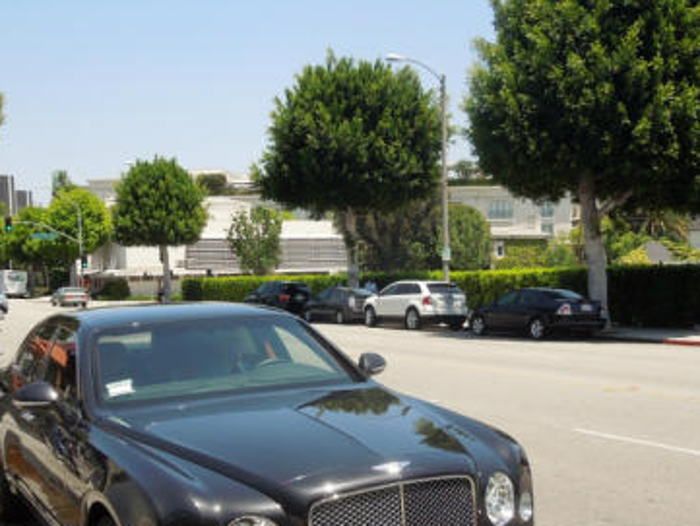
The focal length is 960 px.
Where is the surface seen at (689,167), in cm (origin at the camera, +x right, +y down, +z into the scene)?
(912, -253, 2597)

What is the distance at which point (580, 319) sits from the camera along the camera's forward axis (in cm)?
2555

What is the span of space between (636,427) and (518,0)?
2020 cm

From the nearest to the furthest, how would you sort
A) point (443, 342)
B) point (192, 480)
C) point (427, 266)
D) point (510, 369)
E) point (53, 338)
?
point (192, 480) < point (53, 338) < point (510, 369) < point (443, 342) < point (427, 266)

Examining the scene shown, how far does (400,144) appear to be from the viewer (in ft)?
145

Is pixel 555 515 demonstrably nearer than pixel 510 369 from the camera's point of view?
Yes

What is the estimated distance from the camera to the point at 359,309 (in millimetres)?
35003

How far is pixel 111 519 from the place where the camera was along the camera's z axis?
412 centimetres

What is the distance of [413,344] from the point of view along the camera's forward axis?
78.6 feet

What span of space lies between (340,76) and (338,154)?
3807 mm

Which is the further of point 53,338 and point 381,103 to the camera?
point 381,103

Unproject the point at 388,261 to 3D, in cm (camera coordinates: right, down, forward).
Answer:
(305, -11, 7536)

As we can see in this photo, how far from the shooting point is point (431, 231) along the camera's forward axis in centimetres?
7483

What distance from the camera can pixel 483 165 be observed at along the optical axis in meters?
29.3

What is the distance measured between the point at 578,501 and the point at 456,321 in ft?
80.3

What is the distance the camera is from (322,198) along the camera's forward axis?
44.9 meters

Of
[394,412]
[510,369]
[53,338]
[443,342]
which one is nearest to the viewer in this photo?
[394,412]

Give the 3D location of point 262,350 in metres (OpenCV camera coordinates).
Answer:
(-0.51, 0.51, 5.55)

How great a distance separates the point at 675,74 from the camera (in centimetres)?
2580

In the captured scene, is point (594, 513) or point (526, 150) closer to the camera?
point (594, 513)

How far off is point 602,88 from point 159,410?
22.7 m

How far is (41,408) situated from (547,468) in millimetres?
4371

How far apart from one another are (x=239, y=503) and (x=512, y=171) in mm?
25575
